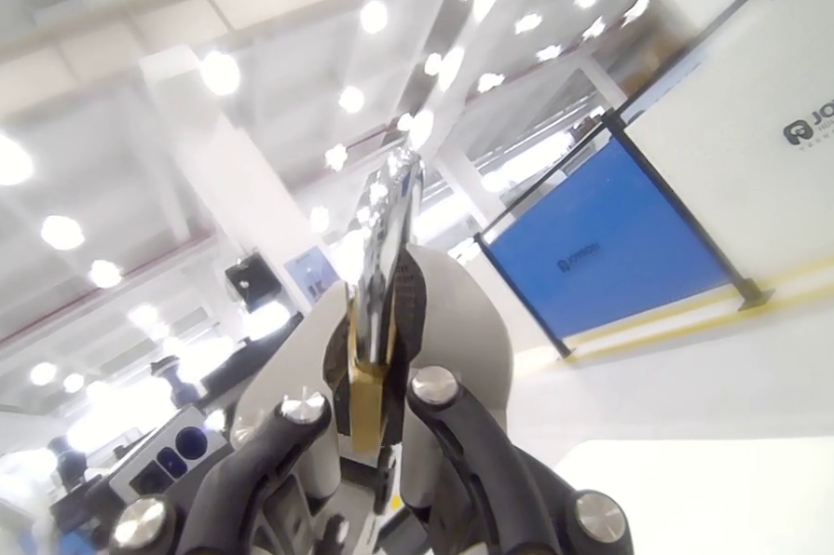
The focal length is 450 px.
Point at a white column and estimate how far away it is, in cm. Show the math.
Location: (225, 166)
Edge pixels: (147, 59), (295, 267)
Size in pixels = sqrt((295 - 147)^2 + (267 - 59)^2) = 255 px
Real size: about 170.7 cm
Distance = focal length * real size / size in pixels = 450 * 170.7 / 255 = 301.2 cm
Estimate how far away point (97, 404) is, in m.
6.97
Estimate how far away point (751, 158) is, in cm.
181.6
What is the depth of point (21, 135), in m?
3.29
